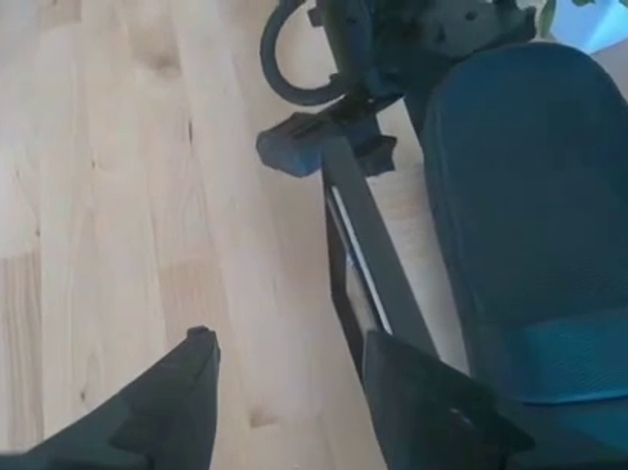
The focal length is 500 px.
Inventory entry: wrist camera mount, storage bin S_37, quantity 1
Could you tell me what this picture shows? Two dark gripper fingers reach over a pale wooden surface toward a thin dark frame-like object, with a dark rounded padded item on the right and black equipment with a looped cable at the top.
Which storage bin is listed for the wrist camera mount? The wrist camera mount is listed in storage bin S_37.
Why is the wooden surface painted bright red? It isn't red; it's pale, natural-looking wood.
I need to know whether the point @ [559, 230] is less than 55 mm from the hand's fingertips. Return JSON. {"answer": false}
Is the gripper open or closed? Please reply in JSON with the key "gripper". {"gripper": "open"}
